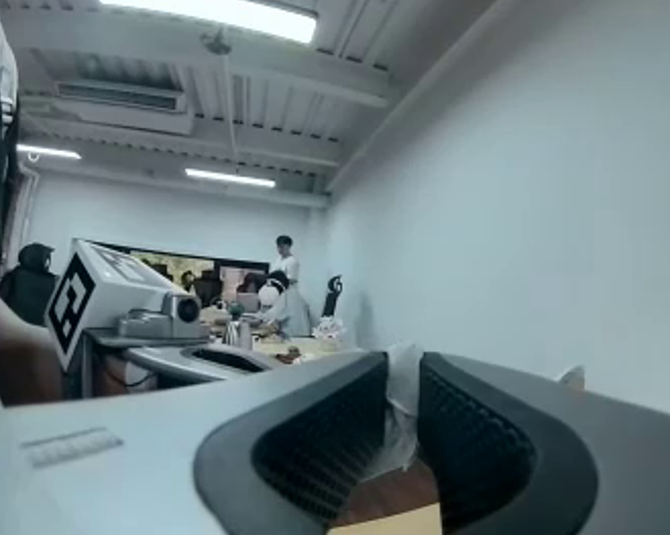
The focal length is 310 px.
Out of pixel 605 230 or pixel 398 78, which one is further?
pixel 398 78

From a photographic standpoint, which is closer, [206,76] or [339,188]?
[206,76]

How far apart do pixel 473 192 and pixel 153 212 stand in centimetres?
514.4

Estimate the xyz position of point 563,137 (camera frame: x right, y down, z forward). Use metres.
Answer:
(0.871, -0.481, 0.901)

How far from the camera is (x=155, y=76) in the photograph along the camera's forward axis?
2719 millimetres

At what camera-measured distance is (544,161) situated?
100.7cm

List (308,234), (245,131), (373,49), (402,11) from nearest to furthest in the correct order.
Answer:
(402,11)
(373,49)
(245,131)
(308,234)

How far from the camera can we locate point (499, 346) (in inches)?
51.84

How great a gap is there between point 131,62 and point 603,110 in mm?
3795

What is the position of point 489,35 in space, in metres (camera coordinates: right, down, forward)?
(0.816, -1.269, 1.236)

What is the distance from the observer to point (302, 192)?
525.9cm

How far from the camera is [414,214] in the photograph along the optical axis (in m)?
2.14

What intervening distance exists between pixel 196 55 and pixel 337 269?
297.7 centimetres

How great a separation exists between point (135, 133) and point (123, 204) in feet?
5.37

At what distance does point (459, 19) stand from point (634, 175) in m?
1.41

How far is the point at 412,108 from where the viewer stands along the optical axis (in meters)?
2.18

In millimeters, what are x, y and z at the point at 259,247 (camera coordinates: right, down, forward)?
(-1304, -329, 5385)

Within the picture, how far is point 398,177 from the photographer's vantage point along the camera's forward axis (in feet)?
8.00

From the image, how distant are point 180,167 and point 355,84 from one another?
11.905 ft

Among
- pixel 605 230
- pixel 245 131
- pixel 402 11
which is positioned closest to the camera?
pixel 605 230

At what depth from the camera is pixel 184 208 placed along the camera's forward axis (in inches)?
198.03

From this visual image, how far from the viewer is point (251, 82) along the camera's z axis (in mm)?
2772

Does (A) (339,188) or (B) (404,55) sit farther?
(A) (339,188)
